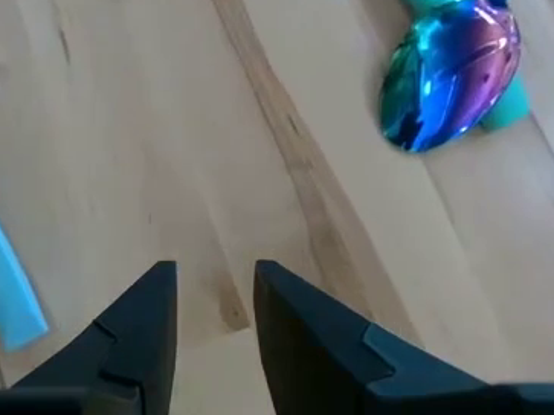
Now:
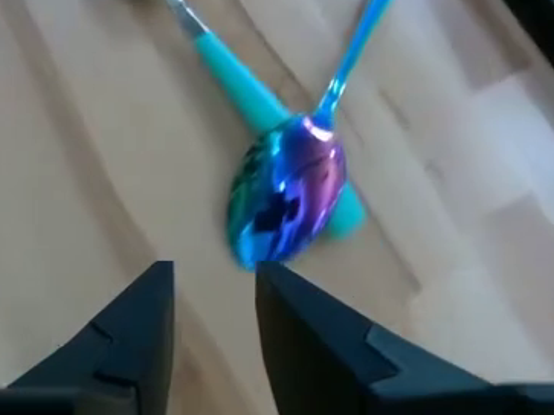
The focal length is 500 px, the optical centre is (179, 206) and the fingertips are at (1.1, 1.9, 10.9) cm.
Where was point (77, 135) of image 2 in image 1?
out of view
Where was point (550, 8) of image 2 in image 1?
out of view
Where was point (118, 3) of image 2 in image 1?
out of view
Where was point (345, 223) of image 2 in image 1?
[507, 115]
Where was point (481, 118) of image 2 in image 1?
out of view
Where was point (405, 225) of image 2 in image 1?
out of view
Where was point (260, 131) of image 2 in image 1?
[420, 12]
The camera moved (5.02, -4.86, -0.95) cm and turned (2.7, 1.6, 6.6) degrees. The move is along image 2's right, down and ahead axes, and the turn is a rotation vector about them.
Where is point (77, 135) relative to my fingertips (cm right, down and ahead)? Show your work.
In image 1: out of view, so can't triangulate
Estimated depth ≈ 22.1 cm
Right of the camera = (x - centre x) · depth / focal length = (77 - 179) · 22.1 / 500 = -4.5 cm
Down from the camera = (y - centre y) · depth / focal length = (135 - 206) · 22.1 / 500 = -3.1 cm
Offset = (right, down, depth) - fingertips = (-4.5, -3.1, 22.1) - (1.1, 1.9, 10.9) = (-5.6, -5.0, 11.2) cm
If I closed now, would that point be between the fingertips? no
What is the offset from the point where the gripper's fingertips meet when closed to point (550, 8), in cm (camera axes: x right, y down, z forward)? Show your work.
In image 1: out of view, so can't triangulate
Estimated depth ≈ 25.0 cm
Right of the camera ≈ 18.8 cm
Down from the camera ≈ -10.1 cm
Offset = (right, down, depth) - fingertips = (18.8, -10.1, 25.0) - (1.1, 1.9, 10.9) = (17.7, -12.0, 14.1) cm
If I closed now, would that point be between the fingertips? no
